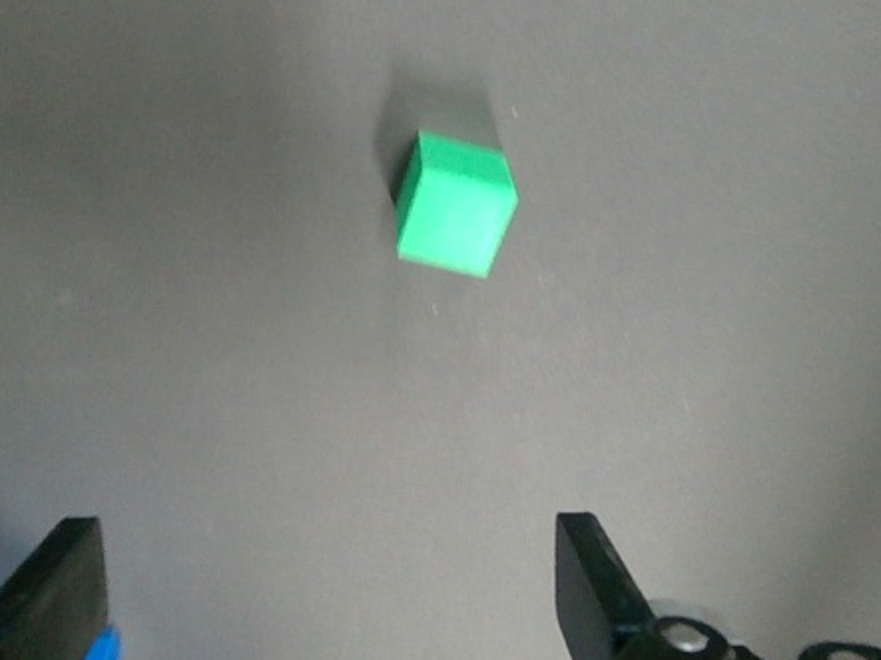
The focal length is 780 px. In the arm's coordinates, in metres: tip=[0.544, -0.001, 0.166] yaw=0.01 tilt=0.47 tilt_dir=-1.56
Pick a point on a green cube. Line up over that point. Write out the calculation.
Green cube: at (457, 200)
Where the gripper would land: (351, 199)
Gap right in the image ≈ 0.039 m
Gap up in the image ≈ 0.016 m
Image right, in the arm's axes = (cos(yaw), sin(yaw)) = (cos(0.01), sin(0.01)) = (1.000, 0.010)
Image up, in the arm's axes = (-sin(yaw), cos(yaw)) = (-0.010, 1.000)
Move = gap right * image right + gap up * image up = 0.039 * (1.000, 0.010) + 0.016 * (-0.010, 1.000) = (0.039, 0.016) m
Target = tip + move = (0.544, -0.001) + (0.039, 0.016) = (0.583, 0.015) m
Distance to move = sqrt(0.039^2 + 0.016^2) = 0.042 m
Already lined up (within 0.02 m)? 0.042 >= 0.02, so no
